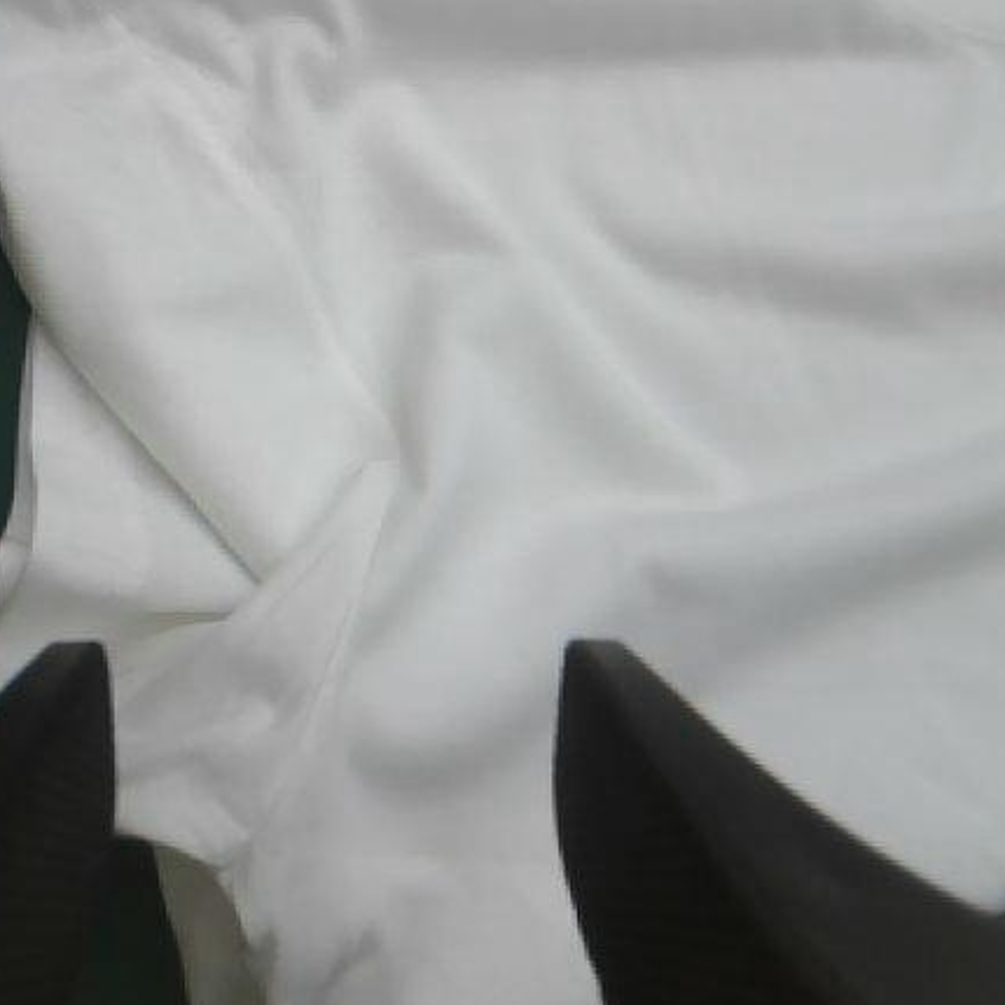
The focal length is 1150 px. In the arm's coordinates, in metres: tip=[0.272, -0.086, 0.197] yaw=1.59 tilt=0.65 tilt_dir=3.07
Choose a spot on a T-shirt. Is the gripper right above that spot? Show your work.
T-shirt: at (578, 269)
Going straight down, the gripper lands at: (312, 738)
Offset right in the image ≈ 0.064 m
Offset up in the image ≈ 0.102 m
Image right, in the arm's axes = (cos(yaw), sin(yaw)) = (cos(1.59), sin(1.59)) = (-0.019, 1.000)
Image up, in the arm's axes = (-sin(yaw), cos(yaw)) = (-1.000, -0.019)
Move = offset right * image right + offset up * image up = 0.064 * (-0.019, 1.000) + 0.102 * (-1.000, -0.019) = (-0.103, 0.062) m
Goal = tip + move = (0.272, -0.086) + (-0.103, 0.062) = (0.169, -0.024) m
Length of the move = sqrt((-0.103)^2 + 0.062^2) = 0.120 m
Lined up (within 0.02 m)? 0.120 >= 0.02, so no
